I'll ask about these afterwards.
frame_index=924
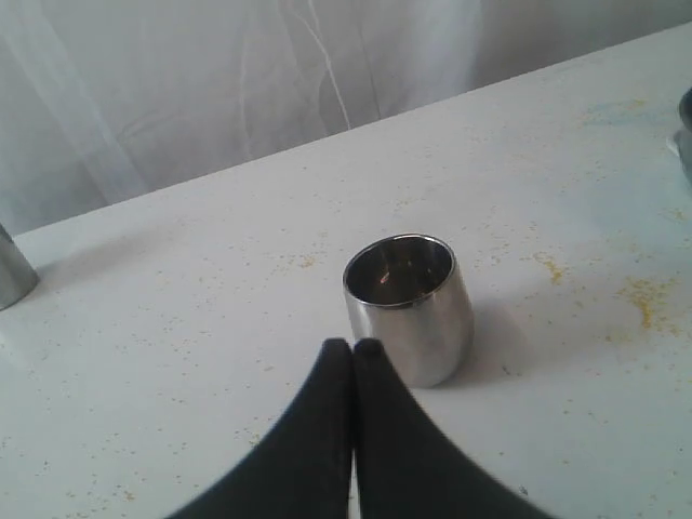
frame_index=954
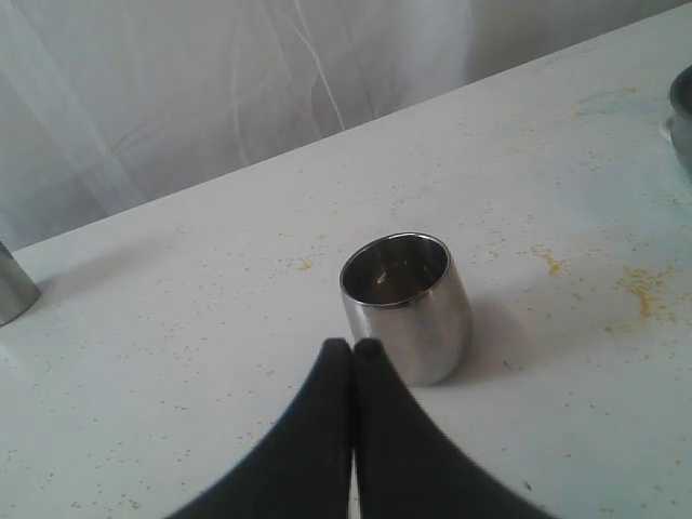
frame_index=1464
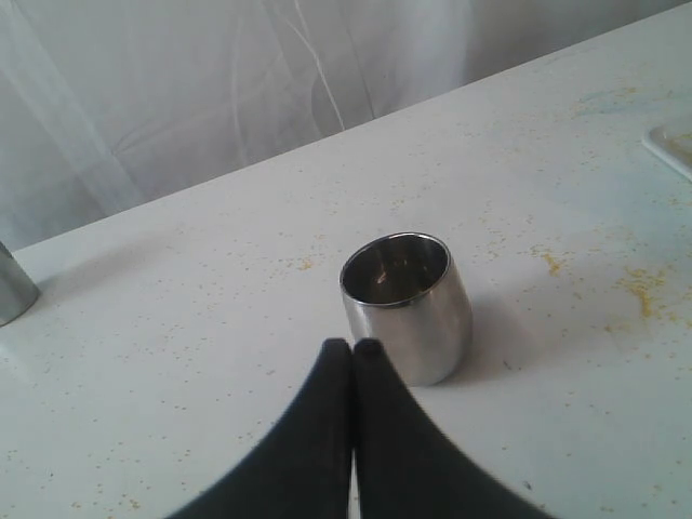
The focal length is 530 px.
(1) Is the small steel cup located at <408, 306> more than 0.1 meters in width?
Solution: No.
